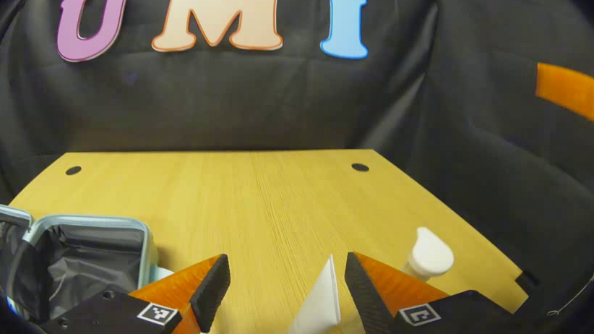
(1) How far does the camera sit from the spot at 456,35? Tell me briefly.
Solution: The z-distance from the camera to the spot at 456,35 is 22.5 inches.
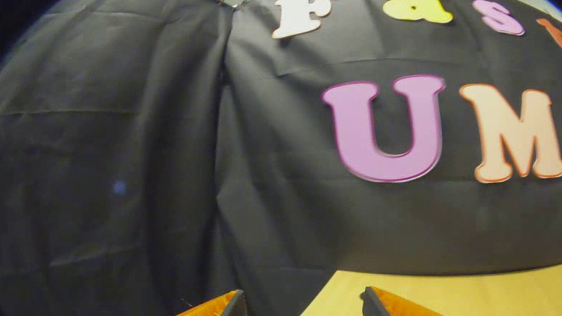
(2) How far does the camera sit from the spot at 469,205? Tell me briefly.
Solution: The z-distance from the camera to the spot at 469,205 is 17.3 inches.
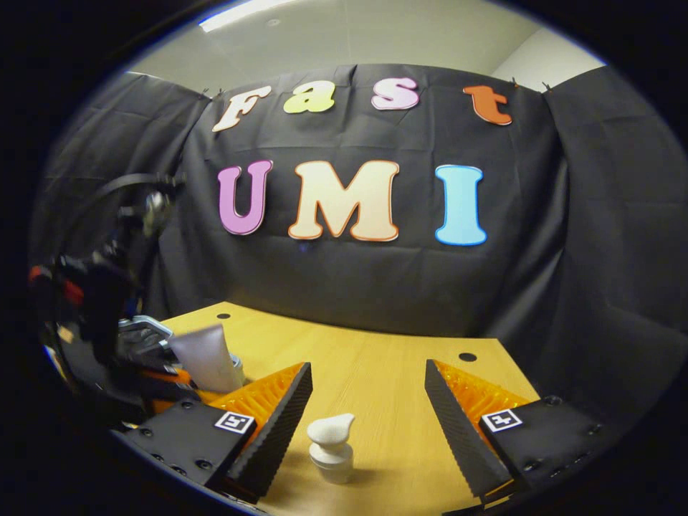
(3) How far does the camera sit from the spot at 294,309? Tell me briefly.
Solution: The z-distance from the camera to the spot at 294,309 is 32.3 inches.
